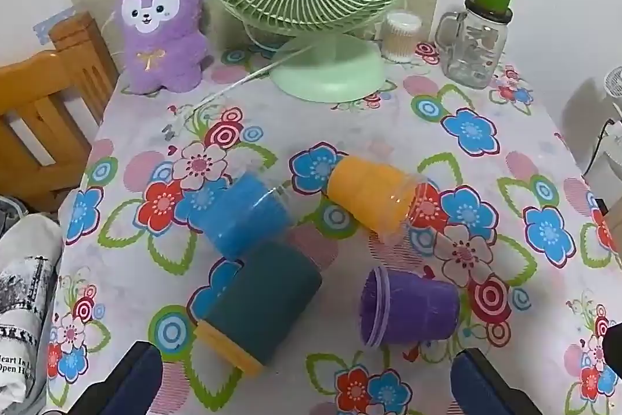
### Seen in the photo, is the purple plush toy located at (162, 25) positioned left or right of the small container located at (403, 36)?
left

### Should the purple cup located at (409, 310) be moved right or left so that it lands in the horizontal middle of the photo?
left

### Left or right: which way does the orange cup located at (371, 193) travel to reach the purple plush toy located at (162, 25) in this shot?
left

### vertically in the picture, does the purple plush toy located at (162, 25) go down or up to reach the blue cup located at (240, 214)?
down

